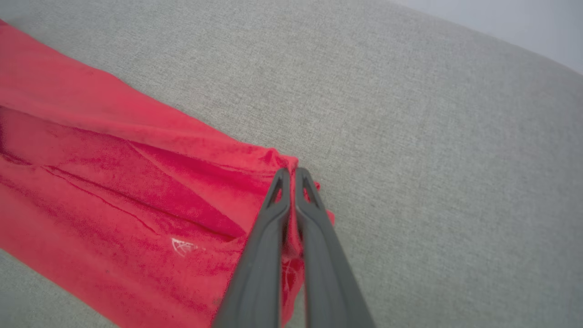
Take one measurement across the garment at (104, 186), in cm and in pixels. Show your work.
Actual size ≈ 15.8 cm
Edge pixels: (59, 285), (147, 96)
Size in pixels = √((147 − 59)² + (285 − 96)²) = 208 px
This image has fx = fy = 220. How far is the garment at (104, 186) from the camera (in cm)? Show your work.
Depth = focal length × actual size ÷ size in pixels = 220 × 15.8 ÷ 208 = 16.7 cm
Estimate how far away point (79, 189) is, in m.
0.166
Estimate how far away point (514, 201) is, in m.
0.171
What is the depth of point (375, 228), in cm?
16.0
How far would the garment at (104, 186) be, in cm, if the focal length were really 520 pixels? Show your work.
Depth = focal length × actual size ÷ size in pixels = 520 × 15.8 ÷ 208 = 39.5 cm
